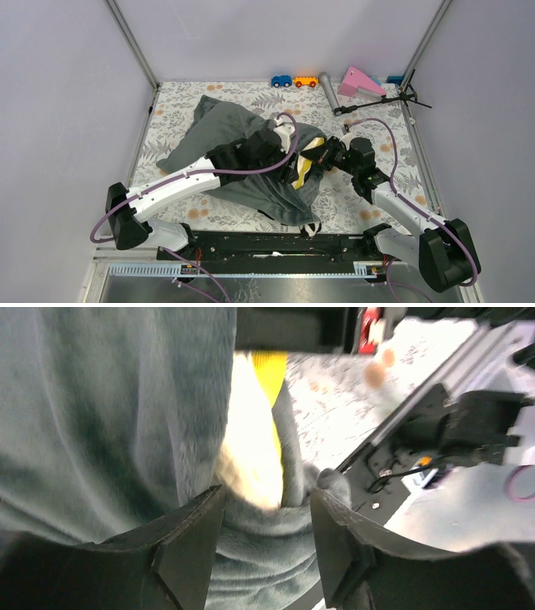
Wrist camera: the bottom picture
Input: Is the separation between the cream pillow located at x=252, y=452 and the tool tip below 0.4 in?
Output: no
